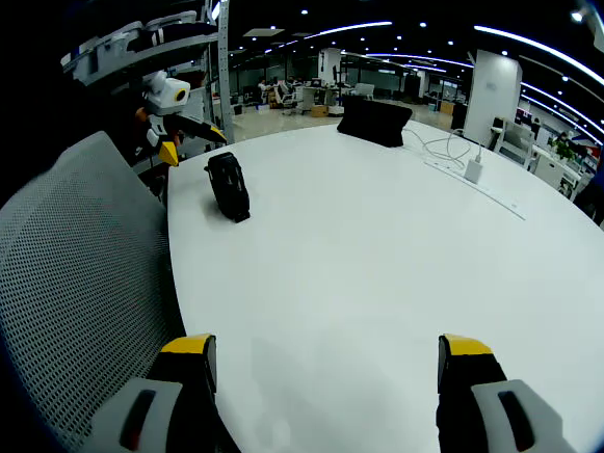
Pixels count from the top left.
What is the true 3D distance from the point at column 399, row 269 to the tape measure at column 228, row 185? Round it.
25 cm
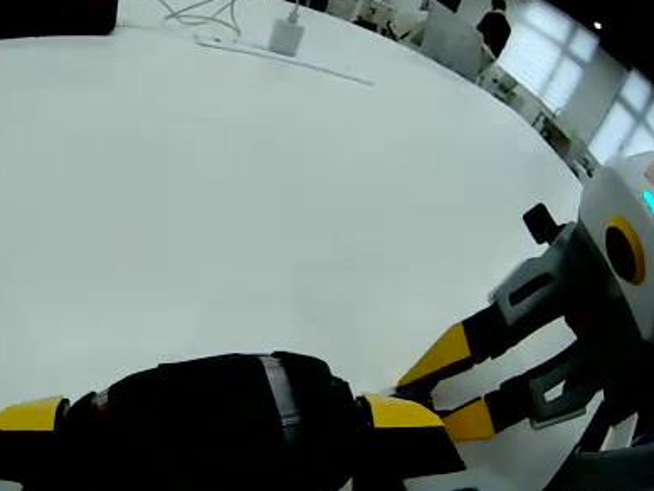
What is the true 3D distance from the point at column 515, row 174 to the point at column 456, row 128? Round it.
16 cm
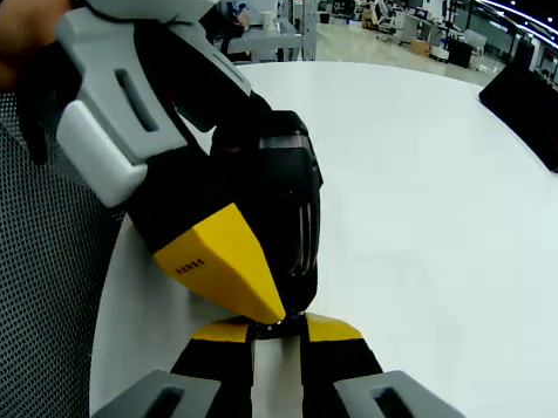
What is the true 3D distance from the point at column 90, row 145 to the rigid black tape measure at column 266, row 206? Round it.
6 cm
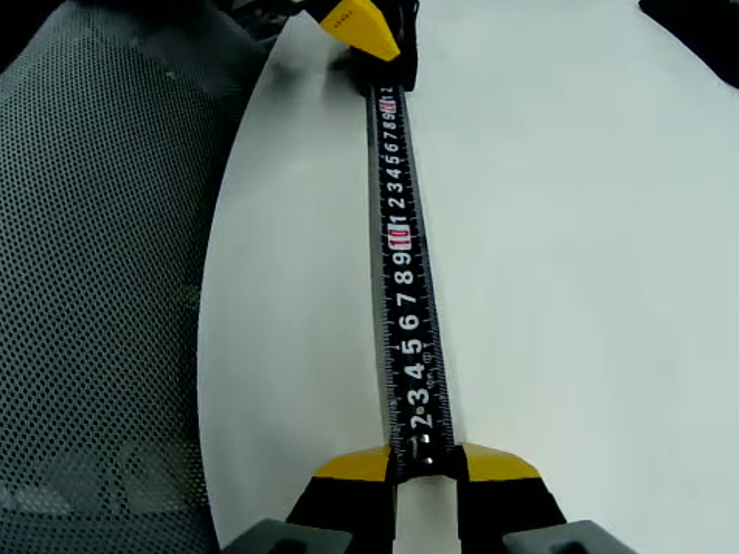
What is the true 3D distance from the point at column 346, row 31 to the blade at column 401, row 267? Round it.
14 cm
